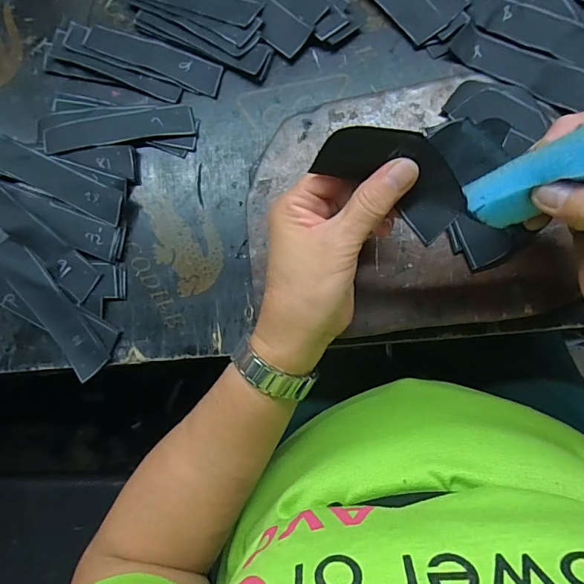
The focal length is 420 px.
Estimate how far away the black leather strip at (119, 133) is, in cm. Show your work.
Endpoints: (43, 138), (194, 117)
Physical span: about 12.4 cm
Span in the image = sqrt((194 - 43)^2 + (138 - 117)^2) = 152 px
Depth = focal length * physical span / span in the image = 420 * 12.4 / 152 = 34.3 cm
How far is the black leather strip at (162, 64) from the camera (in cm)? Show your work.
Endpoints: (89, 31), (220, 84)
Physical span: about 11.6 cm
Span in the image = sqrt((220 - 89)^2 + (84 - 31)^2) = 141 px
Depth = focal length * physical span / span in the image = 420 * 11.6 / 141 = 34.6 cm
